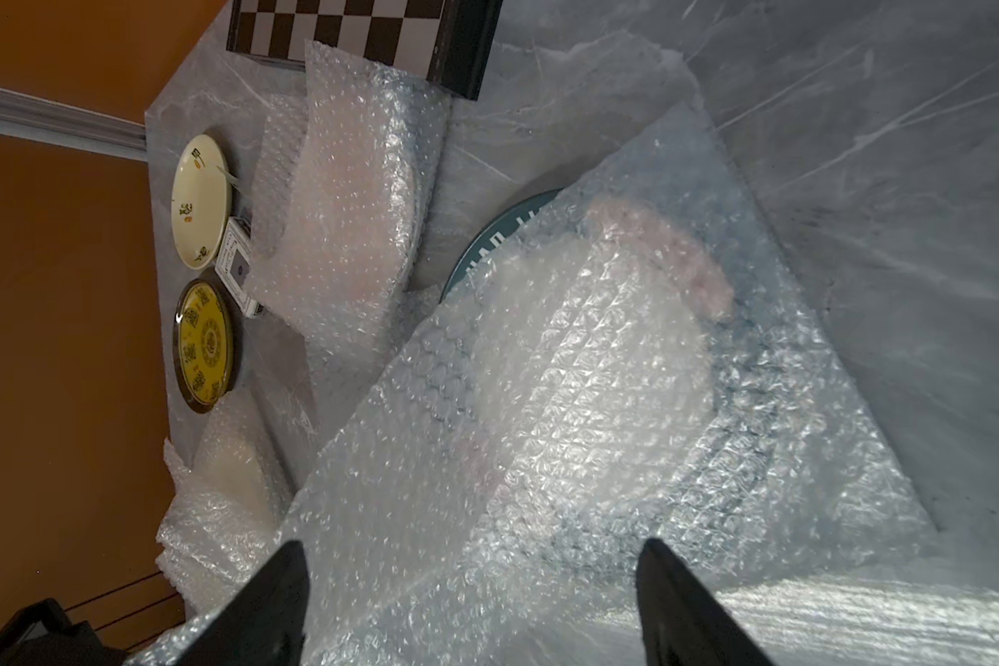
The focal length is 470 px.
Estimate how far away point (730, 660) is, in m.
0.07
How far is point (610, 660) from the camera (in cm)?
27.4
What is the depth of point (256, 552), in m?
0.42
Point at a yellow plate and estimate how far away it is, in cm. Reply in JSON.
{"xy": [202, 328], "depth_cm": 59.5}
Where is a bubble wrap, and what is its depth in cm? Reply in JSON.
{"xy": [352, 181], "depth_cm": 34.6}
